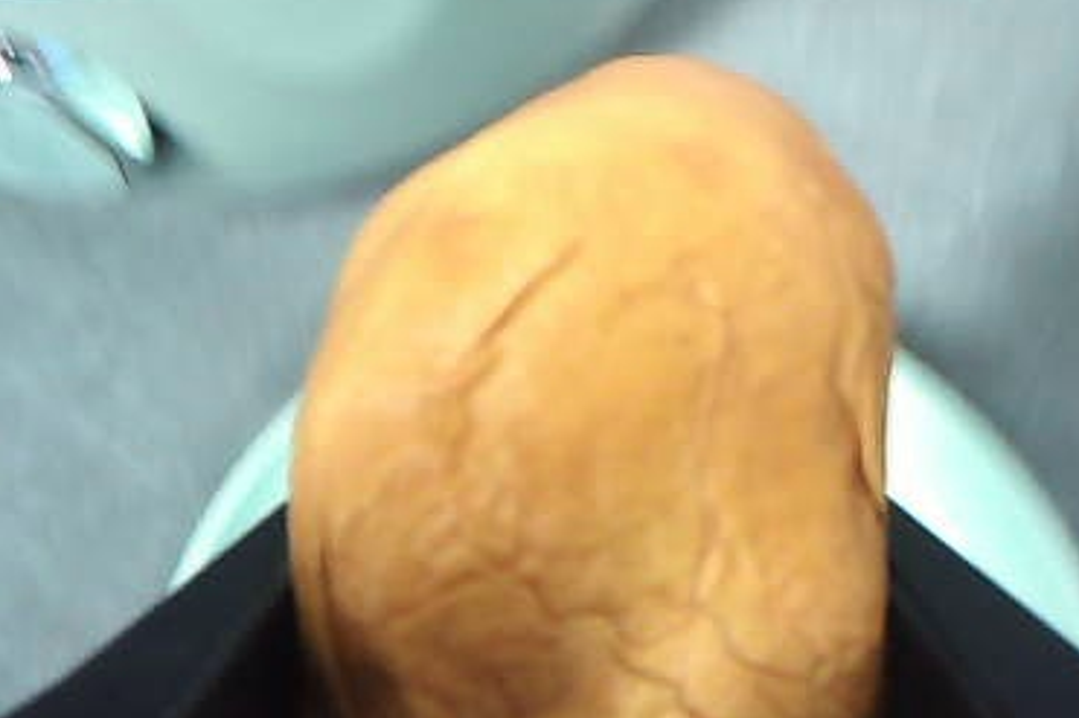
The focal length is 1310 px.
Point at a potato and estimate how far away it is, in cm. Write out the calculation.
Pixel: (591, 466)
Endpoints: (295, 483), (882, 483)
Apparent size = 882 - 295 = 587 px
Real size ≈ 4.2 cm
Depth = focal length * real size / apparent size = 1310 * 4.2 / 587 = 9.4 cm
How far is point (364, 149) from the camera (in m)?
0.288
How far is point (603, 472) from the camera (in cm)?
8.7
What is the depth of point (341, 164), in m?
0.291
